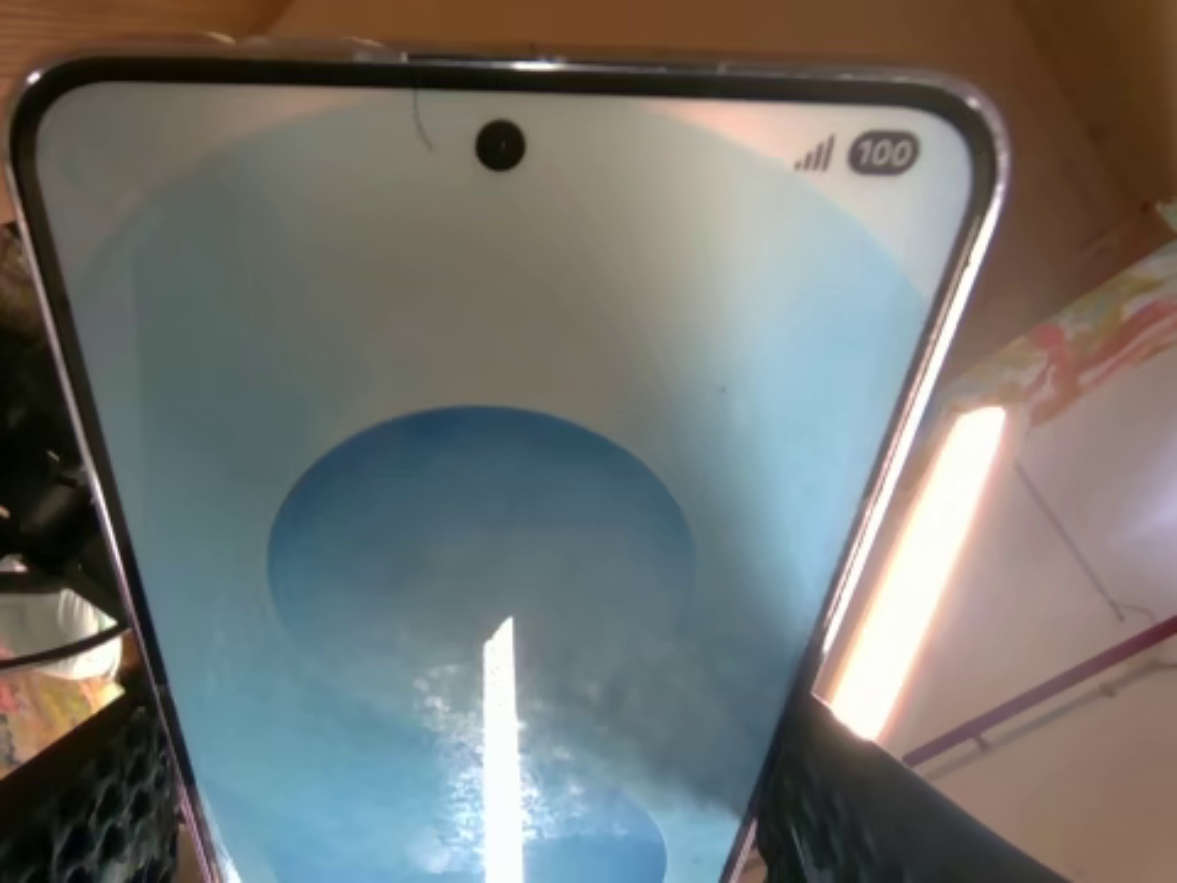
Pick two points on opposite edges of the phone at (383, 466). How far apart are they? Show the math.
Actual span ≈ 7.0 cm
Endpoints: (91, 466), (898, 466)
Apparent span = 898 − 91 = 807 px
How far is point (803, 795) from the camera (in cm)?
8.0
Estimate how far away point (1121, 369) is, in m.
2.535
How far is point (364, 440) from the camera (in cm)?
6.7
